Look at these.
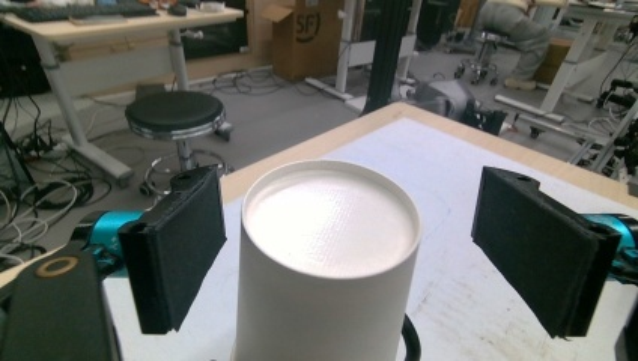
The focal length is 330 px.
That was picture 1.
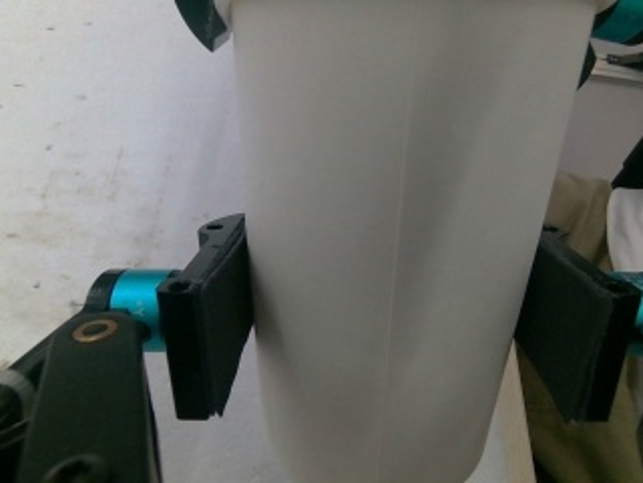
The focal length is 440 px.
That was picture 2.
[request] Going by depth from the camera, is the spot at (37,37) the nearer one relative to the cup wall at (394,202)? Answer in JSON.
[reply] {"answer": false}
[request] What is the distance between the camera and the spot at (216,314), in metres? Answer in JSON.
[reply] {"answer_m": 0.08}
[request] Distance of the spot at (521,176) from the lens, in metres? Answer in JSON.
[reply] {"answer_m": 0.07}
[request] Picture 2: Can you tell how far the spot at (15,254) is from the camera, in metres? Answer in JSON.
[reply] {"answer_m": 0.18}
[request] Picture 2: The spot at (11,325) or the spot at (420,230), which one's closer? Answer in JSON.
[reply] {"answer": "spot at (420,230)"}
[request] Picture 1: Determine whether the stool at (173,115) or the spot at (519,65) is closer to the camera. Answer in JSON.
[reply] {"answer": "stool at (173,115)"}
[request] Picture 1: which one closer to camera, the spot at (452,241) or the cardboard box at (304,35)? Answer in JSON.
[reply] {"answer": "spot at (452,241)"}
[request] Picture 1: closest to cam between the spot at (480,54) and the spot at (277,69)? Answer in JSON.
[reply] {"answer": "spot at (277,69)"}
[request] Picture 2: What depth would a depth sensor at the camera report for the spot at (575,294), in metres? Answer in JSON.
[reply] {"answer_m": 0.08}
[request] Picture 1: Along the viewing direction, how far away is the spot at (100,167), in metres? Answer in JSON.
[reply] {"answer_m": 1.47}
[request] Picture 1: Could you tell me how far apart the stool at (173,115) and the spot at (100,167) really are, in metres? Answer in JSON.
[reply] {"answer_m": 0.67}
